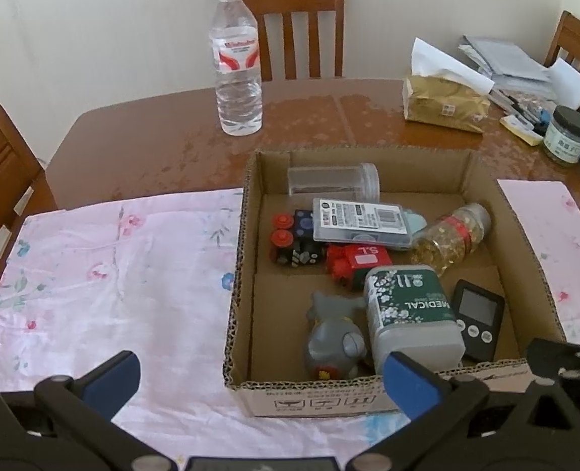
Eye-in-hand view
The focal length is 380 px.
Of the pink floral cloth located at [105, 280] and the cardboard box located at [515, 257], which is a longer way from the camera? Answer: pink floral cloth
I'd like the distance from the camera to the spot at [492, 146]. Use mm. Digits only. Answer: 510
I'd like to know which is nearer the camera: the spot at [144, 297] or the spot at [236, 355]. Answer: spot at [236, 355]
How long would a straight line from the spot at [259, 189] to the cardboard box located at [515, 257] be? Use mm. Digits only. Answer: 262
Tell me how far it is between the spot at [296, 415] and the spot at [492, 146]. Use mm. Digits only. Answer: 483
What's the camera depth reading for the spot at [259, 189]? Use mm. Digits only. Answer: 386
